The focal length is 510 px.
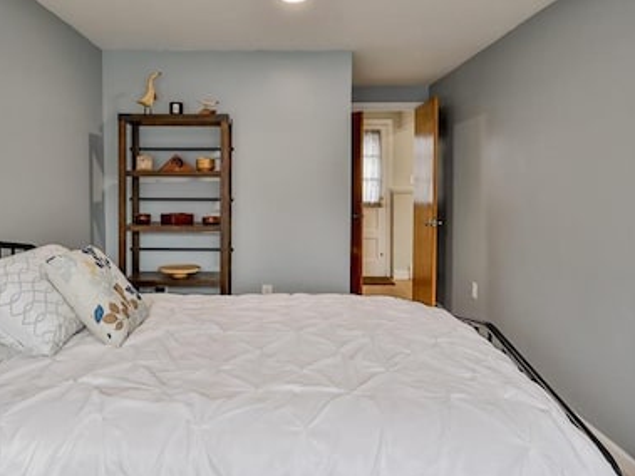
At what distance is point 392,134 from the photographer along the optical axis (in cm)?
724

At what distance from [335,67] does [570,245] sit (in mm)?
2123

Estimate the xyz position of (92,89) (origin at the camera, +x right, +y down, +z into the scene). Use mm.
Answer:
(-1720, -1135, 3674)

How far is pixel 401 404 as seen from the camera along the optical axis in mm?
1496

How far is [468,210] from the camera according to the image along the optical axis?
178 inches

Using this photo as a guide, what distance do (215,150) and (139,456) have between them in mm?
2996

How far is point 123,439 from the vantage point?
1.32 m

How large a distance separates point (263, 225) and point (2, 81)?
2.19 meters

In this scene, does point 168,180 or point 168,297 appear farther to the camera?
point 168,180

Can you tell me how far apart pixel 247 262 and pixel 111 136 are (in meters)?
1.49

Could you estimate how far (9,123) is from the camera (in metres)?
2.48

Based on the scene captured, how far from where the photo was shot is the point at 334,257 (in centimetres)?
421

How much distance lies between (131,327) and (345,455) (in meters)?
1.06

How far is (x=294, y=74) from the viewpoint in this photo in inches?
157

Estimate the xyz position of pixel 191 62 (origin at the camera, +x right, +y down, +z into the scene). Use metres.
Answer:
(-1.01, -1.40, 3.91)

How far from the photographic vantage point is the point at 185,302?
252 centimetres

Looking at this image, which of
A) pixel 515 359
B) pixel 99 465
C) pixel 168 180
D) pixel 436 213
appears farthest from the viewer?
pixel 436 213

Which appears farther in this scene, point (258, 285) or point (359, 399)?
point (258, 285)

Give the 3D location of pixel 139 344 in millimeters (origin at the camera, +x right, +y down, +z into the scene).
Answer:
(-673, 397, 1906)

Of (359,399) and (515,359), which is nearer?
(359,399)

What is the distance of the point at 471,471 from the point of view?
1.37 meters

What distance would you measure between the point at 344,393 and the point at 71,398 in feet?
2.56

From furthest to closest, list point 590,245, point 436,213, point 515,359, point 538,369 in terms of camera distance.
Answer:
point 436,213, point 538,369, point 590,245, point 515,359
